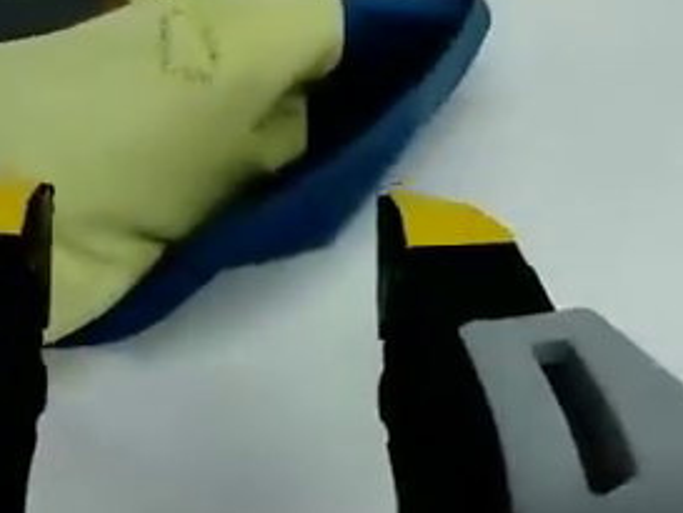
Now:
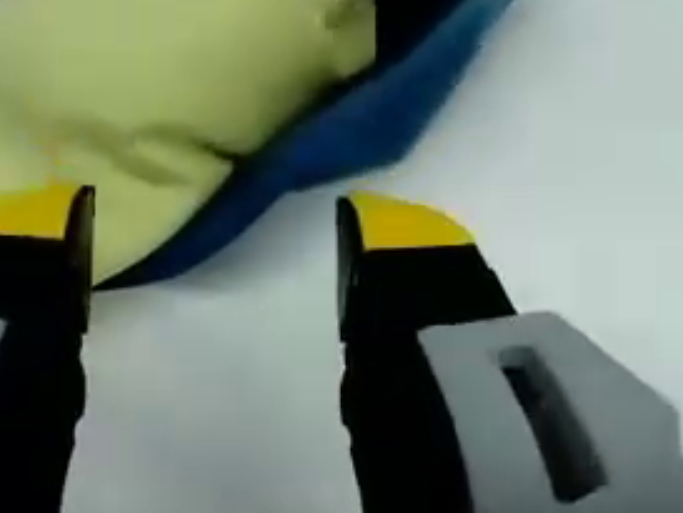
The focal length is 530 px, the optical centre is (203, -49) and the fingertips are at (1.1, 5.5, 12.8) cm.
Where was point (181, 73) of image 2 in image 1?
[114, 164]
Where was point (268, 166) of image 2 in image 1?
[197, 251]
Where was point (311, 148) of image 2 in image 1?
[239, 236]
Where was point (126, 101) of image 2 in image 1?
[72, 184]
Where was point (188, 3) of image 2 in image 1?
[133, 95]
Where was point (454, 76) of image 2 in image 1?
[382, 170]
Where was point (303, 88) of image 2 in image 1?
[232, 181]
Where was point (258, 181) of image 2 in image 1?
[188, 265]
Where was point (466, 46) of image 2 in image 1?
[399, 142]
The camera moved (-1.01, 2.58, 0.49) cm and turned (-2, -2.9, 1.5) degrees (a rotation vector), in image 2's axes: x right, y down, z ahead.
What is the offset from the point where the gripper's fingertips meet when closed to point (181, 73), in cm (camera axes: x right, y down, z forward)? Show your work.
Match in image 1: (114, 164)
Lens distortion: too large to triangulate
Estimated depth ≈ 14.6 cm
Right of the camera = (x − centre x) × depth / focal length = (181 − 203) × 14.6 / 530 = -0.6 cm
Down from the camera = (y − centre y) × depth / focal length = (73 − (-49)) × 14.6 / 530 = 3.4 cm
Offset = (right, down, depth) − fingertips = (-0.6, 3.4, 14.6) − (1.1, 5.5, 12.8) = (-1.7, -2.1, 1.8) cm
Is that point where the fingertips would close? no
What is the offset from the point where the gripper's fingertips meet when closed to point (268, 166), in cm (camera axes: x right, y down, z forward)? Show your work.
Match in image 1: (197, 251)
Lens distortion: too large to triangulate
Estimated depth ≈ 13.6 cm
Right of the camera ≈ 1.8 cm
Down from the camera ≈ 5.9 cm
Offset = (right, down, depth) − fingertips = (1.8, 5.9, 13.6) − (1.1, 5.5, 12.8) = (0.7, 0.4, 0.8) cm
Is that point where the fingertips would close? maybe
